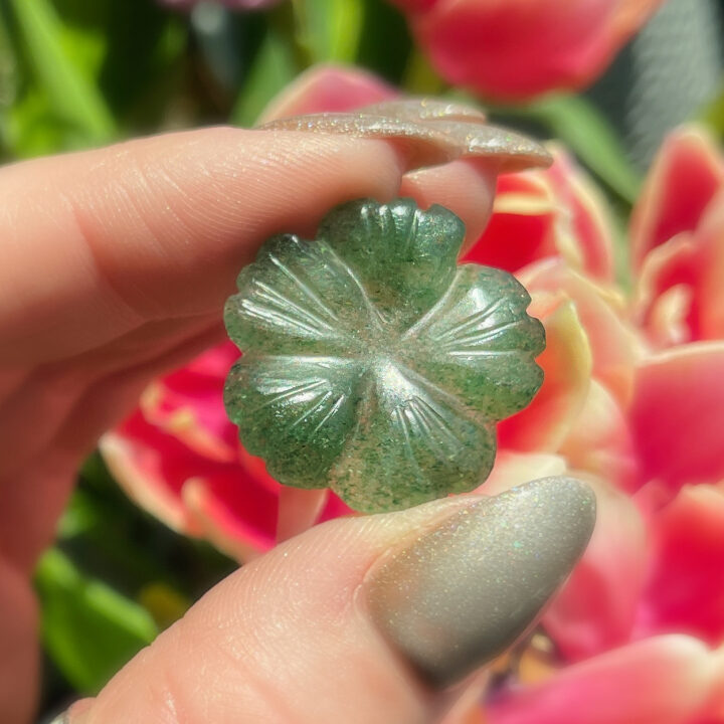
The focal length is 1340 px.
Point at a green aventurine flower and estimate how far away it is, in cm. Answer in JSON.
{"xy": [378, 356], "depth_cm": 11.4}
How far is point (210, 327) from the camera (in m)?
0.157
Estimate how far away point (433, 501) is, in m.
0.112
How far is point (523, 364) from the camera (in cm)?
11.6
